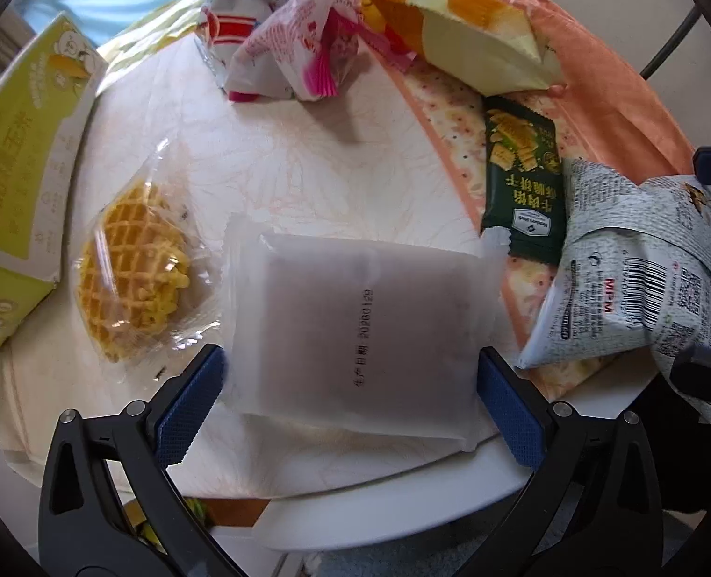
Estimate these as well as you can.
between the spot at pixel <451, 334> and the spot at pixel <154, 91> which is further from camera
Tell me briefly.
The spot at pixel <154, 91> is further.
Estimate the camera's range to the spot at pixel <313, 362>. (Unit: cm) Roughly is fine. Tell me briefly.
It's 9 centimeters away.
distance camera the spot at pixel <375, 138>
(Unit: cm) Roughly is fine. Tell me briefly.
Depth: 12 centimeters.
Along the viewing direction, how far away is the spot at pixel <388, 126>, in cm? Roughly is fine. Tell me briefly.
I'd say 12 centimeters.
